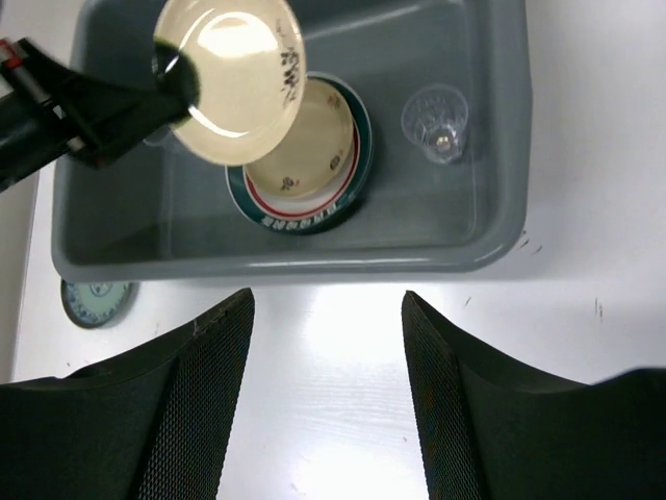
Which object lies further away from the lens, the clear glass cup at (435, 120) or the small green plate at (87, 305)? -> the small green plate
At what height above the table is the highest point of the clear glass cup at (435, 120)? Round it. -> 3 in
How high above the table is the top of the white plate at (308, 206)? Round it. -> 1 in
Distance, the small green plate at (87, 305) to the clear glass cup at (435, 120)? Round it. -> 23 in
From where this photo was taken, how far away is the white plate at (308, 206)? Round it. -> 19 in
